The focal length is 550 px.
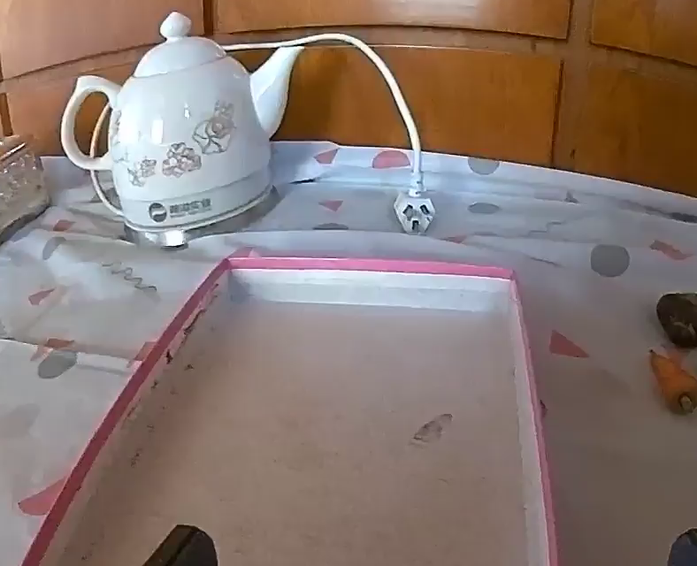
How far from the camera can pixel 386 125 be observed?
547 mm

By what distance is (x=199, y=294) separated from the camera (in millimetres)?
315

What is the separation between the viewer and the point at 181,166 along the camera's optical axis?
42.3 cm

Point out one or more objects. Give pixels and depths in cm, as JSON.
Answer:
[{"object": "pink-rimmed shallow tray", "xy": [461, 401], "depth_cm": 25.8}, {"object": "loose plug", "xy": [415, 212], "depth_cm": 44.0}, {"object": "white floral electric kettle", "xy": [188, 145], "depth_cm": 41.9}]

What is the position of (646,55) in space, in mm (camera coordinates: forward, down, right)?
(439, -235, 273)

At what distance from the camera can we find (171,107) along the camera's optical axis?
411 mm

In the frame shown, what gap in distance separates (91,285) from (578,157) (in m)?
0.46

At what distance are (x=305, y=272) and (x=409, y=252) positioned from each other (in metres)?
0.08

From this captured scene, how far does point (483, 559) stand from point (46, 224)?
564mm

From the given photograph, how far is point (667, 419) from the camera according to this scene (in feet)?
0.80

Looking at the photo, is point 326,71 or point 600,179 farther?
point 326,71

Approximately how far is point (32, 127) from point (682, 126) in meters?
0.81

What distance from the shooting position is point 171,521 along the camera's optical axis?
0.671 feet

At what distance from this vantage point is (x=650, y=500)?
0.20 metres

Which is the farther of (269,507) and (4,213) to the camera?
(4,213)

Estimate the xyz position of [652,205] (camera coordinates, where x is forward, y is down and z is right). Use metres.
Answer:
(0.479, -0.087, 0.297)

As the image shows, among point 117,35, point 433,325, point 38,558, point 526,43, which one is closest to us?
point 38,558

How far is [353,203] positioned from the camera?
0.50 metres
